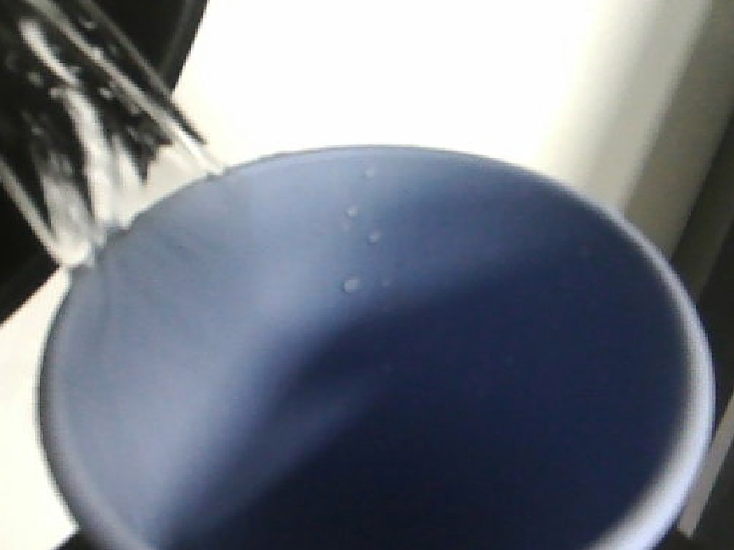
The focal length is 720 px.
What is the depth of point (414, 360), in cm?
15.4
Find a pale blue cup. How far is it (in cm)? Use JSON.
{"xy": [375, 426], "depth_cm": 16.2}
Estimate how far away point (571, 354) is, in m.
0.125
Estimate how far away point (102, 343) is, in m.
0.108
